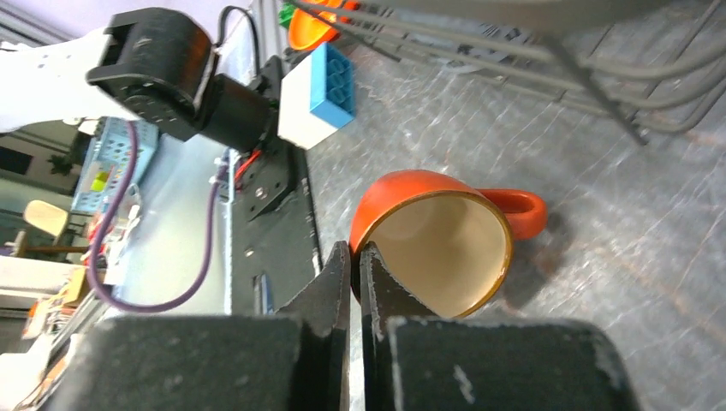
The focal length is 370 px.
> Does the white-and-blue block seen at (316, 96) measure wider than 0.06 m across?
yes
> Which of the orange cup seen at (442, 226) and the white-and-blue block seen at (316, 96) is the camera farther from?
the white-and-blue block
